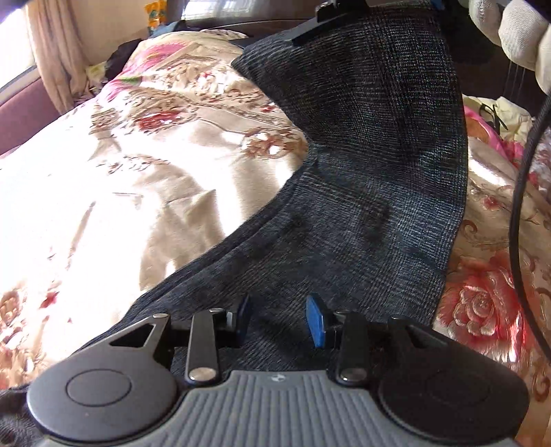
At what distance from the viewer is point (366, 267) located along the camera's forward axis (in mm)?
190

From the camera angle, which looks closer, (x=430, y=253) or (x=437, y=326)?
(x=437, y=326)

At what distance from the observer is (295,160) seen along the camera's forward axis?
283 millimetres

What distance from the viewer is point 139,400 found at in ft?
0.15

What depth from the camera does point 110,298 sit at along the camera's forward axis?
0.589 feet

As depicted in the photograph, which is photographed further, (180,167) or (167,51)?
(167,51)

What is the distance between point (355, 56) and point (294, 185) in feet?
0.46

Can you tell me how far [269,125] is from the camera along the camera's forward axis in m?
0.35

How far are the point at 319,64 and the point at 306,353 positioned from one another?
19.9 cm

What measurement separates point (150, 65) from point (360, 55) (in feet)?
2.35

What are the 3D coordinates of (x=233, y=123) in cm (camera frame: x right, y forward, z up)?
(-6.9, 37.3, 18.4)

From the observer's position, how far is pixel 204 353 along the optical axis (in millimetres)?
69

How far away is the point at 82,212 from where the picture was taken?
264 mm

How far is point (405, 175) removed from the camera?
0.631 feet

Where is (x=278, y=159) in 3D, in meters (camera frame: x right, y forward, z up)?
(0.002, 0.286, 0.092)

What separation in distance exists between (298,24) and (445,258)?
82.0 centimetres

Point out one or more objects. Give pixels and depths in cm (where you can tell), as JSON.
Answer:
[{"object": "floral bedspread", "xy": [138, 172], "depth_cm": 31.8}, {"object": "black cable", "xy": [516, 206]}]
